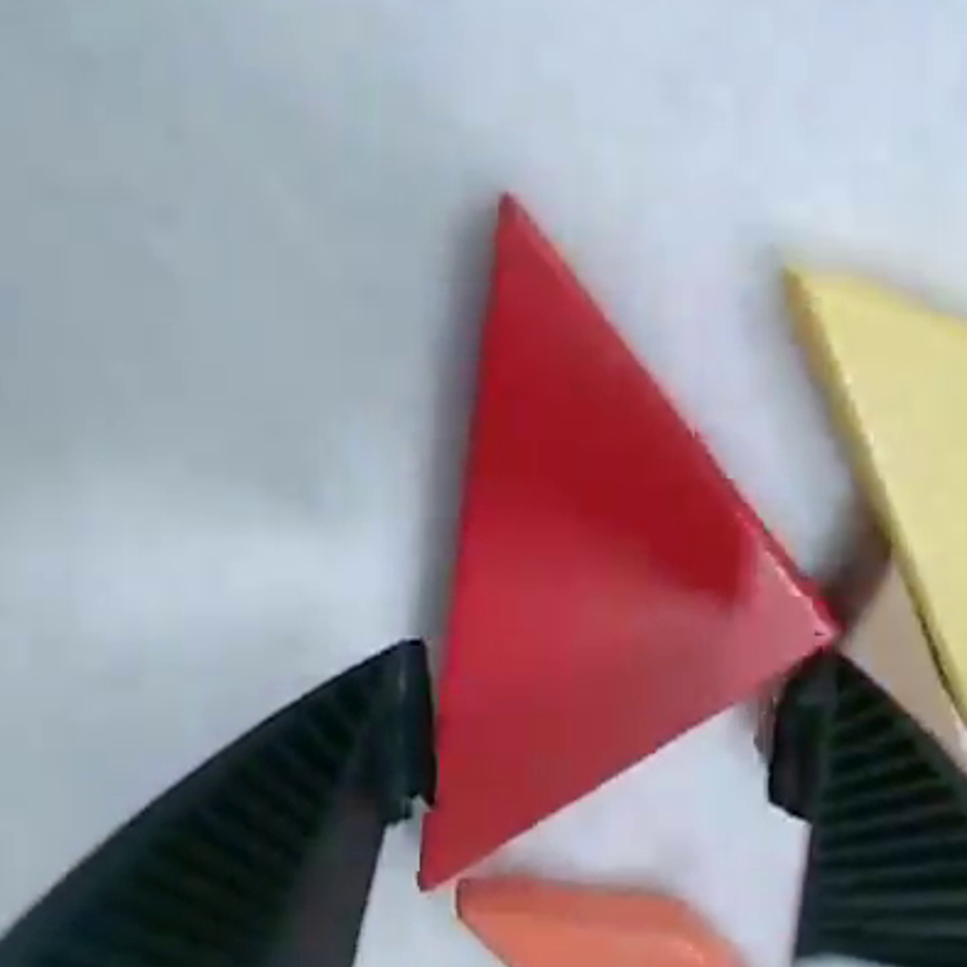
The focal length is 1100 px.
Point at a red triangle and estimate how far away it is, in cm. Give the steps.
Location: (631, 602)
Edge pixels: (459, 542), (808, 585)
Size in pixels = √((808 − 459)² + (585 − 542)²) = 352 px
Real size ≈ 4.1 cm
Depth = focal length × real size ÷ size in pixels = 1100 × 4.1 ÷ 352 = 12.8 cm
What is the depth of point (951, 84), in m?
0.116
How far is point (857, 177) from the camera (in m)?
0.120
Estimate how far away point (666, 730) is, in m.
0.137
